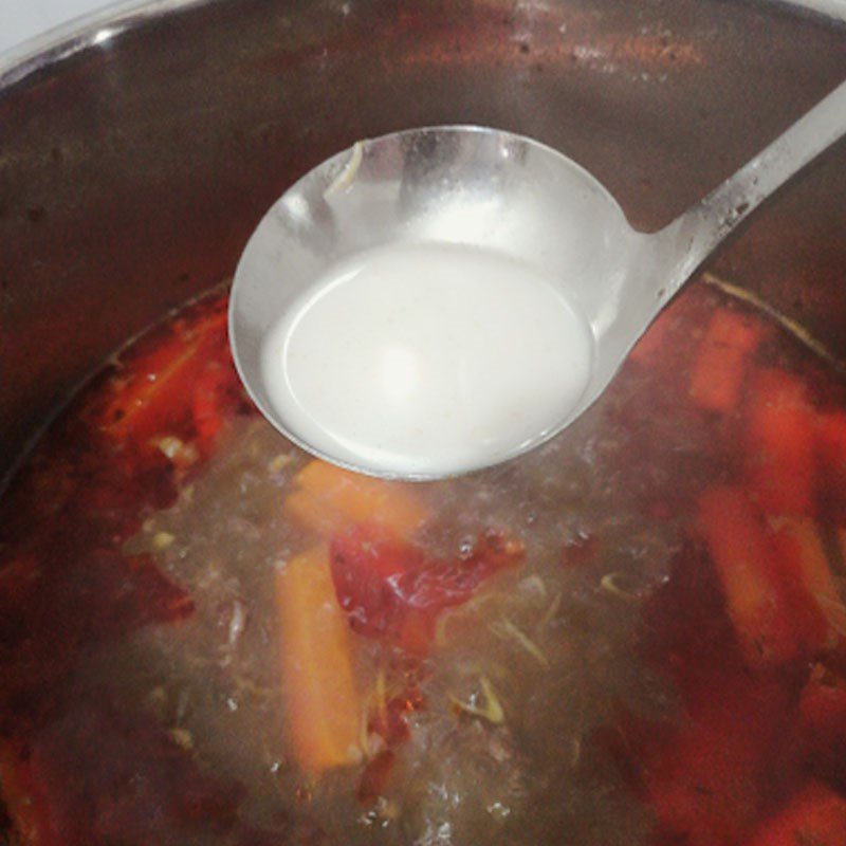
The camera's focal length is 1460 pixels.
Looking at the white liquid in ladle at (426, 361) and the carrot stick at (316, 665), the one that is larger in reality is the white liquid in ladle.
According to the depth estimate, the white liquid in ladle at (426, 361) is 36.2 centimetres from the camera.
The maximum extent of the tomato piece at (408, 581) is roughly 4.7 centimetres.
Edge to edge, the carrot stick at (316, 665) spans 1.6 centimetres.
